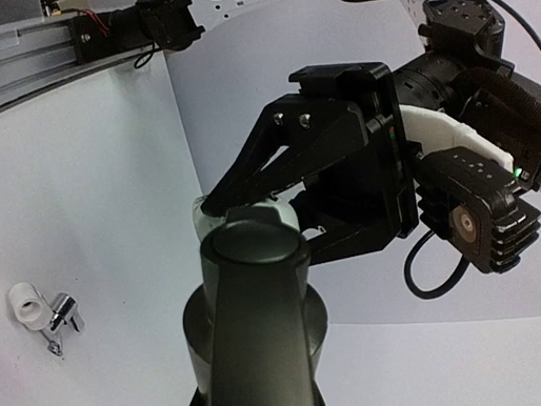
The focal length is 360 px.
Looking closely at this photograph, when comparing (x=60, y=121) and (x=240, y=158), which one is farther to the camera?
(x=60, y=121)

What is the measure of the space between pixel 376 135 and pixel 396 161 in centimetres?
2.2

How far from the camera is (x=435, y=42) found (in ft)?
0.79

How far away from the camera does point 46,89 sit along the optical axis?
1.280ft

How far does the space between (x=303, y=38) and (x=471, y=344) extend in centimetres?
81.8

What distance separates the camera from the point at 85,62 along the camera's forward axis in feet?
1.43

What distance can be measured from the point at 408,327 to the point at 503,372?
0.29 m

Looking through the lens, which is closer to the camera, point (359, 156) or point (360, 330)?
point (359, 156)

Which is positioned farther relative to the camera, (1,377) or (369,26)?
(369,26)

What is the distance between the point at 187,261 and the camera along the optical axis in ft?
2.40

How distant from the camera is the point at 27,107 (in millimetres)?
362

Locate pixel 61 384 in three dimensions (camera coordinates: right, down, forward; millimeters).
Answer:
(-269, 235, 375)

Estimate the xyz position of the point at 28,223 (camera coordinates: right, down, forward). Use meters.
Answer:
(-0.284, 0.023, 0.362)

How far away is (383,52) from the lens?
0.59 m

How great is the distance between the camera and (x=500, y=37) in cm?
22.5

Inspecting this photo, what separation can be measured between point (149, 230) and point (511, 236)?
1.914 ft

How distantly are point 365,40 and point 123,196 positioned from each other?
491 mm

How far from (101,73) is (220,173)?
364 mm

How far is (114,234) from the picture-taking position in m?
0.52

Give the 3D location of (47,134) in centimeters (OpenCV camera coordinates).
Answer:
(-28.1, -8.9, 39.5)

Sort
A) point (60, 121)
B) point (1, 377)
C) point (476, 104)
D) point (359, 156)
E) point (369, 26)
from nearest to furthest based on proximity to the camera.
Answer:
point (359, 156) → point (476, 104) → point (1, 377) → point (60, 121) → point (369, 26)

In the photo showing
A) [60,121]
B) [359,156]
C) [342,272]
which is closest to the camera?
[359,156]

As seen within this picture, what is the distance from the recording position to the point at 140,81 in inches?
23.33
